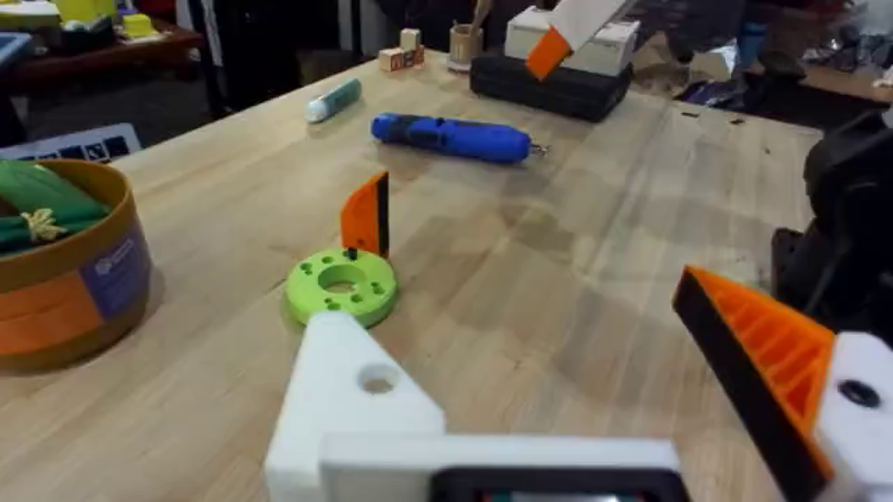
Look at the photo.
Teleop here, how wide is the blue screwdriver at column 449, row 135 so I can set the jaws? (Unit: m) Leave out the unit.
0.046
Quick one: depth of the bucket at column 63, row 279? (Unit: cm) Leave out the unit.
31.6
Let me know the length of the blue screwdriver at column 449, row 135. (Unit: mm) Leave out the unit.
207
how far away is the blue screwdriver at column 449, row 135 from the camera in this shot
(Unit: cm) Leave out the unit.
63.1
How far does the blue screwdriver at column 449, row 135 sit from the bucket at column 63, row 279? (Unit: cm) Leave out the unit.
43.2
